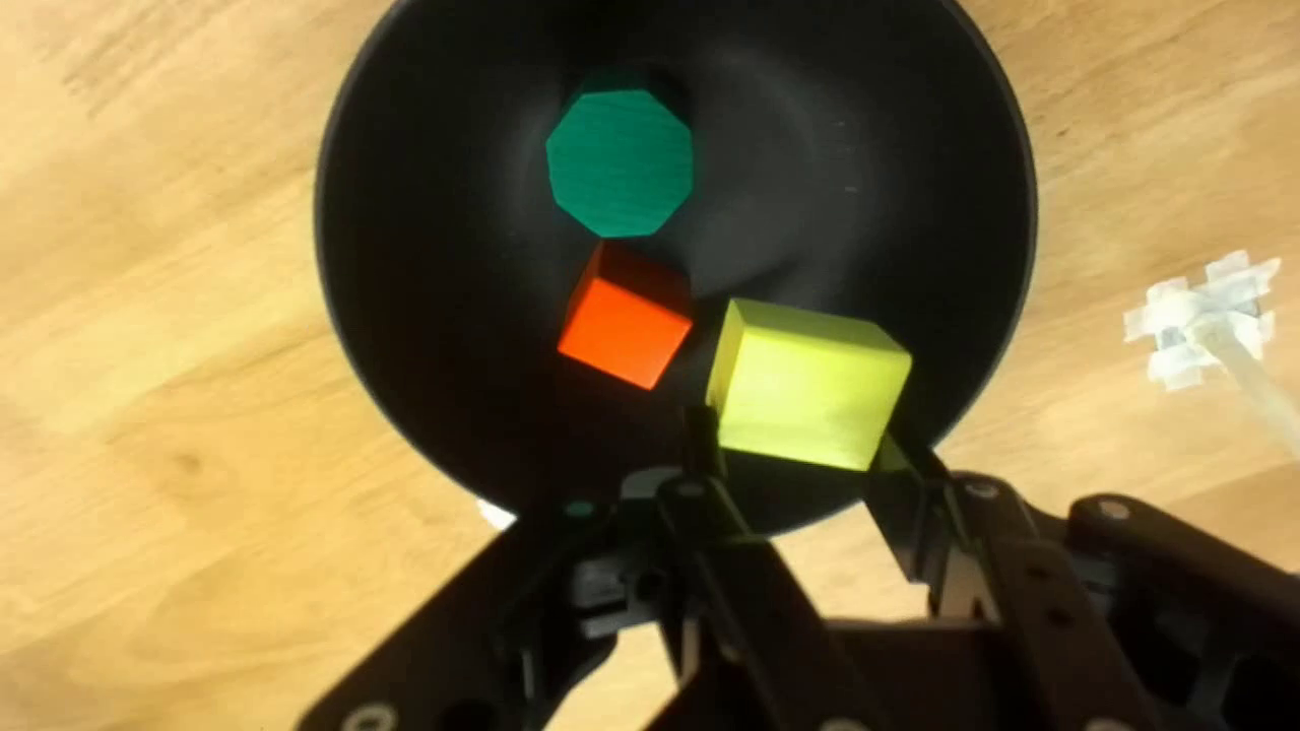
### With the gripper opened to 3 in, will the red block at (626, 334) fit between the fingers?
yes

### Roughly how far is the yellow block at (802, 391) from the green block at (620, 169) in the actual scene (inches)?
3.0

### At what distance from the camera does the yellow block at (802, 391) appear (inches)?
6.0

